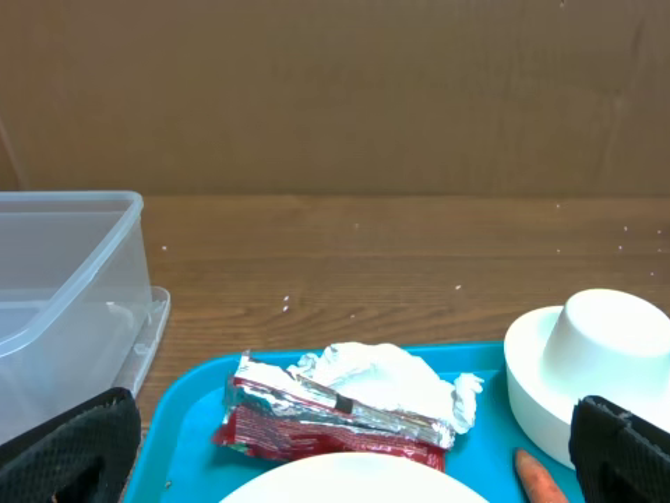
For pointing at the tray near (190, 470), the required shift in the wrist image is down.
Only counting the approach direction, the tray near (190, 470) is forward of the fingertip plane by 110 mm.
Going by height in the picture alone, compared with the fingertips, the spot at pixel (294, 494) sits lower.
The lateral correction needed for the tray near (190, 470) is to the left.
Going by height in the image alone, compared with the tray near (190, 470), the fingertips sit higher.
